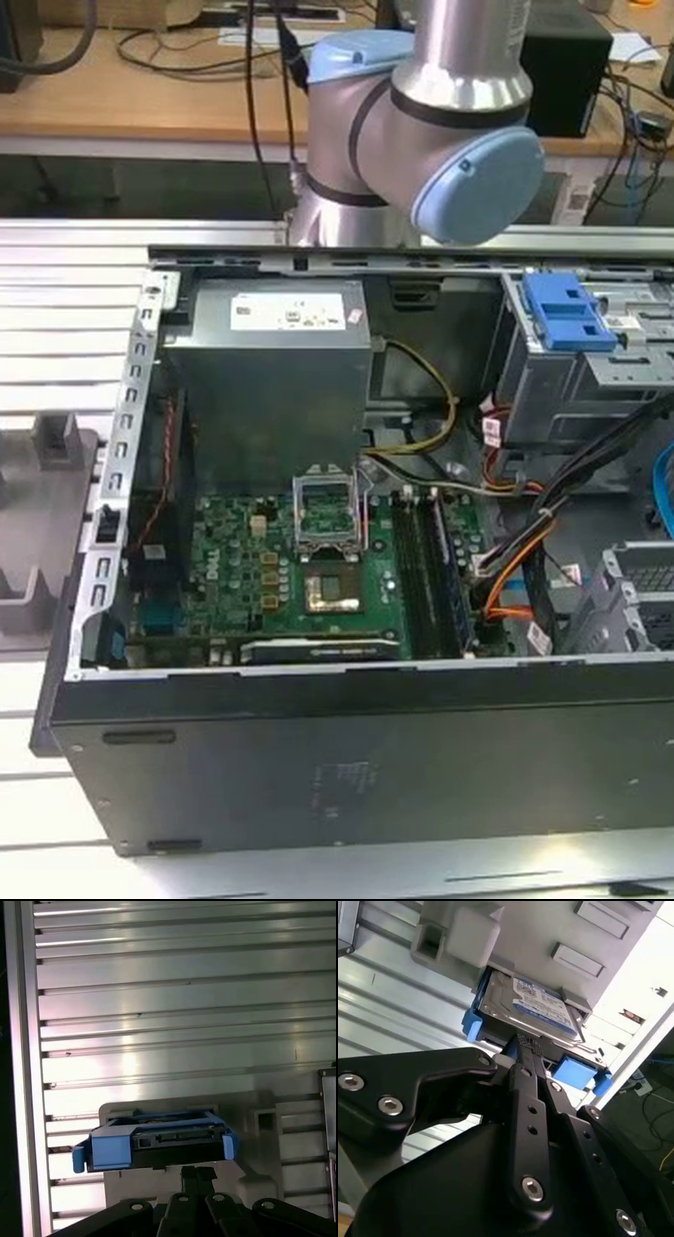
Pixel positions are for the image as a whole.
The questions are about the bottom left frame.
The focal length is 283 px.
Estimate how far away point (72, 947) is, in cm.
36.3
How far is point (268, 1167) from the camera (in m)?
0.349
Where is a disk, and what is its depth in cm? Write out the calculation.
Position in the image: (158, 1142)
Opposite edges: (74, 1147), (234, 1134)
Size in pixels = √((234 - 74)² + (1147 - 1134)²) = 161 px
Actual size ≈ 11.0 cm
Distance = focal length × actual size / size in pixels = 283 × 11.0 / 161 = 19.3 cm
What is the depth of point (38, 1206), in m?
0.349
